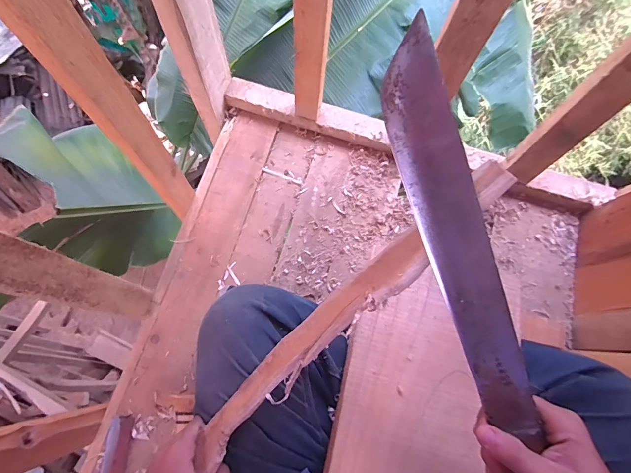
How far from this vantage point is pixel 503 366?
0.272 meters

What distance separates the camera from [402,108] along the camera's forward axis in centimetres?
25.4

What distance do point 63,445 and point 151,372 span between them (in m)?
0.145

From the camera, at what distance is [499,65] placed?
1.365m

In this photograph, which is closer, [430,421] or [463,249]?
[463,249]

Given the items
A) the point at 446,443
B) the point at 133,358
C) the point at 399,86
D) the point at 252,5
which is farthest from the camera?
the point at 252,5

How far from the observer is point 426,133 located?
255 millimetres

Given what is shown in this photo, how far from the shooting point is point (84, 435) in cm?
52.2

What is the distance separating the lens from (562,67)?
1986 millimetres

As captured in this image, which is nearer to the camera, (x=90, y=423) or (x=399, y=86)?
(x=399, y=86)

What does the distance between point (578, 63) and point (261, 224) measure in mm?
2120

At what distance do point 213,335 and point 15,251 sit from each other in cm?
20.3

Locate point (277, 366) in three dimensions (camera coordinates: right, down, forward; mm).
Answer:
(-37, 127, 344)

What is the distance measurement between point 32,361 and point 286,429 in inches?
102.38

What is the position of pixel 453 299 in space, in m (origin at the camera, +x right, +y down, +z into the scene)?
(0.103, 0.047, 0.272)

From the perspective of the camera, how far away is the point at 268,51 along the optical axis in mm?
1204

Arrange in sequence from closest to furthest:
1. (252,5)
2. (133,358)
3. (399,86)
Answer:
(399,86) → (133,358) → (252,5)

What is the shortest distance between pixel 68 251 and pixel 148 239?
34.4cm

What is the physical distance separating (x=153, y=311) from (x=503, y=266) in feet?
2.039

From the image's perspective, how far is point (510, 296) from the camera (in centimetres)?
47.5

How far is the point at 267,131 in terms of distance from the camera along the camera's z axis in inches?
27.95

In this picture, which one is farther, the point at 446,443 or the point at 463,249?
the point at 446,443

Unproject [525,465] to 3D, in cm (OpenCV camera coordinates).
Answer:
(14.8, 16.2, 25.7)
